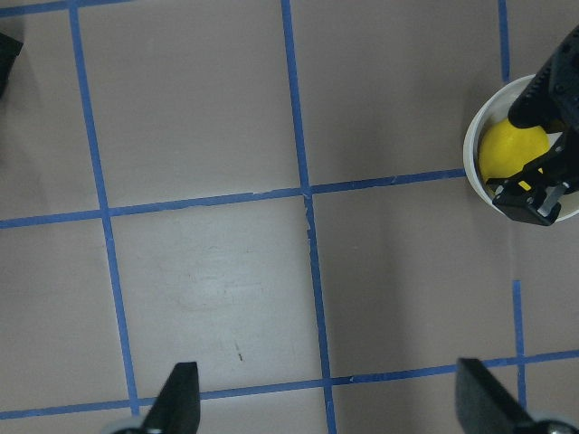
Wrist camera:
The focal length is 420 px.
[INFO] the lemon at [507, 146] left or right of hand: right
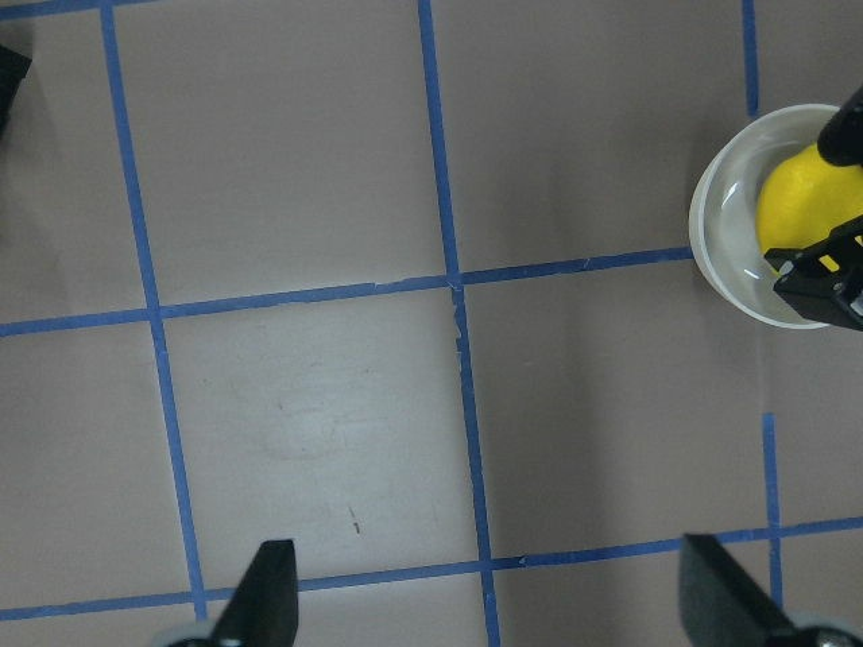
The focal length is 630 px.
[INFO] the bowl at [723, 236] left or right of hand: right
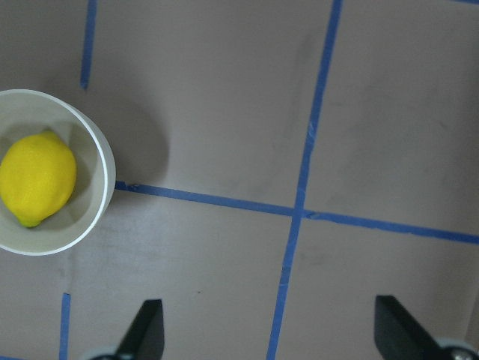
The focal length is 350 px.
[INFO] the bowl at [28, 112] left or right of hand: left
